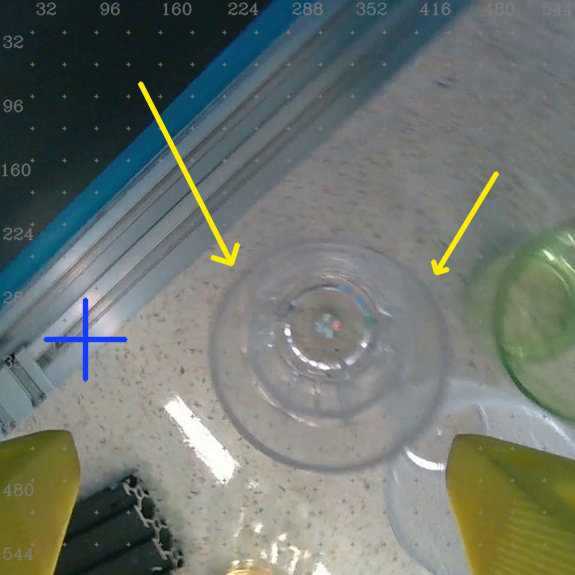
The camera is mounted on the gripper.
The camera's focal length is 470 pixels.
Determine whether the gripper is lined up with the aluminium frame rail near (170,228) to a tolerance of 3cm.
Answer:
No
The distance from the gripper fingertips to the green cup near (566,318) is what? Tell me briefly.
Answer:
approx 16.1cm
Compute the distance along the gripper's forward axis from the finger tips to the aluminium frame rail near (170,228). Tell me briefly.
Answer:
19.2cm ahead.
